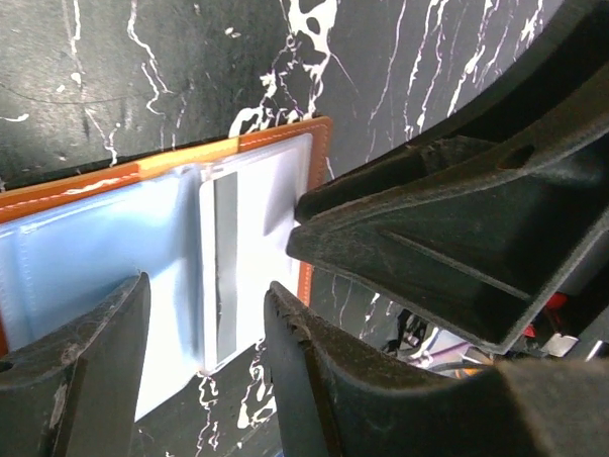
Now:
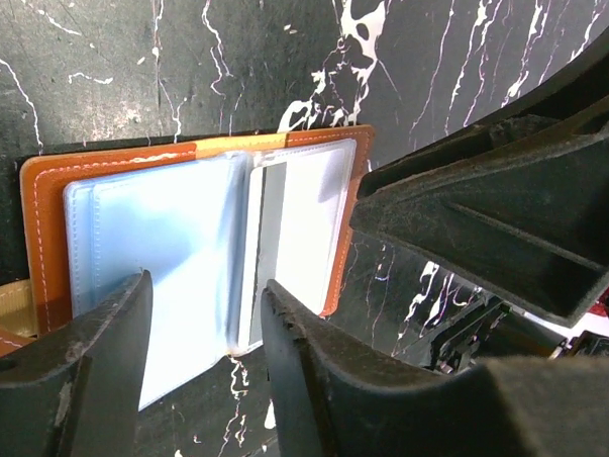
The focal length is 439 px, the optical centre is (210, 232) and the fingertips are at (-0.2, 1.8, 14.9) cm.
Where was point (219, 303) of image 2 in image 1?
[181, 324]
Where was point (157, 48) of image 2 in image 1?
[77, 73]
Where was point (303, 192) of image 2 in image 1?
[257, 199]
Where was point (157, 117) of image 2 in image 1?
[86, 150]
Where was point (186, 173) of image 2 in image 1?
[129, 196]
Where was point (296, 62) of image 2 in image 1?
[242, 67]
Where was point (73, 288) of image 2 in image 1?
[8, 340]
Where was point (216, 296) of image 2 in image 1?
[177, 317]
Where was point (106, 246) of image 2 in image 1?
[41, 289]
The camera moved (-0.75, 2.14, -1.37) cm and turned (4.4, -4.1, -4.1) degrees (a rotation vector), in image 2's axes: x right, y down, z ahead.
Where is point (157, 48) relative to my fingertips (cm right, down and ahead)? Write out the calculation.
Same point in image 1: (77, 73)
Lens distortion: small
With the camera's turn undone = (77, 73) rotated by (-4.4, 4.1, 4.1) degrees = (123, 105)
Parallax in y = 105 − 48 = 57 px
Pixels from centre = 105 − 232 = -127 px
Depth = (focal length × move down − pixels from centre × move ahead) ÷ parallax = (439 × 2.14 − (-127) × (-1.37)) ÷ 57 = (939.46 − 173.99) ÷ 57 = 765.47 ÷ 57 = 13.4 cm
Right of the camera = (x − centre x) × depth ÷ focal length = (157 − 210) × 13.4 ÷ 439 = -1.6 cm
Down from the camera = (y − centre y) × depth ÷ focal length = (48 − 232) × 13.4 ÷ 439 = -5.6 cm
Offset = (right, down, depth) − fingertips = (-1.6, -5.6, 13.4) − (-0.2, 1.8, 14.9) = (-1.4, -7.4, -1.5) cm
Between the fingers? no
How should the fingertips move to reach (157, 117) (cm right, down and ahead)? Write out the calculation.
Same point in image 1: (86, 150)
Lens distortion: small
With the camera's turn undone = (86, 150) rotated by (-4.4, 4.1, 4.1) degrees = (125, 178)
Parallax in y = 178 − 117 = 61 px
Pixels from centre = 178 − 232 = -54 px
Depth = (focal length × move down − pixels from centre × move ahead) ÷ parallax = (439 × 2.14 − (-54) × (-1.37)) ÷ 61 = (939.46 − 73.98) ÷ 61 = 865.48 ÷ 61 = 14.2 cm
Right of the camera = (x − centre x) × depth ÷ focal length = (157 − 210) × 14.2 ÷ 439 = -1.7 cm
Down from the camera = (y − centre y) × depth ÷ focal length = (117 − 232) × 14.2 ÷ 439 = -3.7 cm
Offset = (right, down, depth) − fingertips = (-1.7, -3.7, 14.2) − (-0.2, 1.8, 14.9) = (-1.5, -5.5, -0.7) cm
Between the fingers? no
